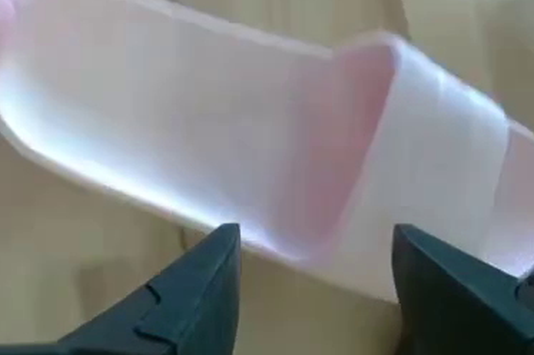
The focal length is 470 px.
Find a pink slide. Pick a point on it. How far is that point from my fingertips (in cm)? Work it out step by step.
Where the fingertips would meet: pixel (331, 247), depth ≈ 10.9 cm
Pink slide: pixel (231, 123), depth ≈ 21.0 cm
Forward = object depth − fingertip depth = 21.0 − 10.9 = 10.1 cm
Right of the fingertips ≈ -3.5 cm
Down from the fingertips ≈ -3.8 cm
Distance = √(forward² + right² + down²) = √(10.1² + (-3.5)² + (-3.8)²) = 11.3 cm
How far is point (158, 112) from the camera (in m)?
0.20
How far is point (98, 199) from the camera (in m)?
0.19
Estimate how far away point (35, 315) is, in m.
0.18
